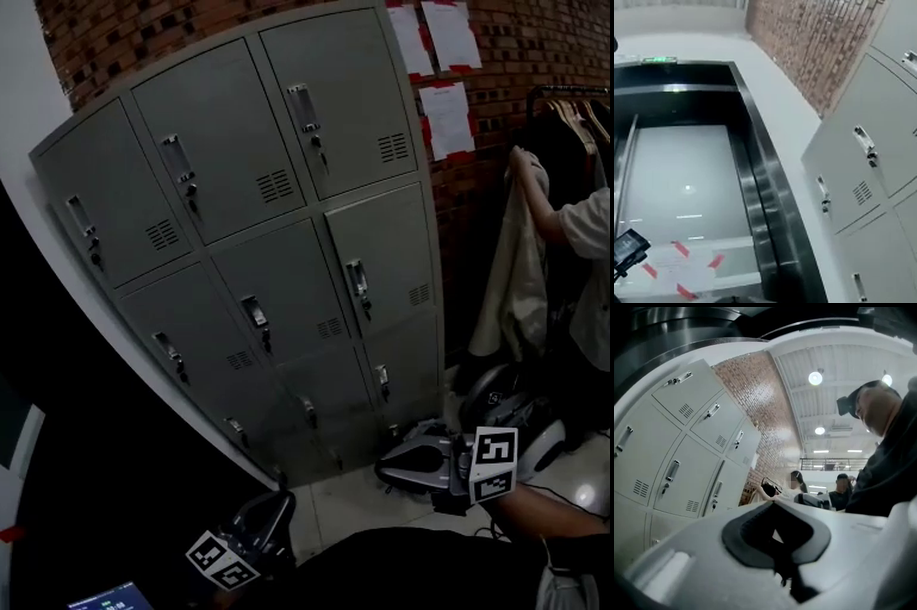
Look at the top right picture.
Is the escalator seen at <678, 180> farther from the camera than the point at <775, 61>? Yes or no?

no

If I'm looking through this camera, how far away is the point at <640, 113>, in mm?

The point at <640, 113> sits about 1292 mm away.

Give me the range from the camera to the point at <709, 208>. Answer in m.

0.92 m, roughly.

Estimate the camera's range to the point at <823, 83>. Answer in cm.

That's 151 cm.

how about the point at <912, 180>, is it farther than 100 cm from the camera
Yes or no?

no

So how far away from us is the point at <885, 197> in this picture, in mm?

It's about 528 mm away.

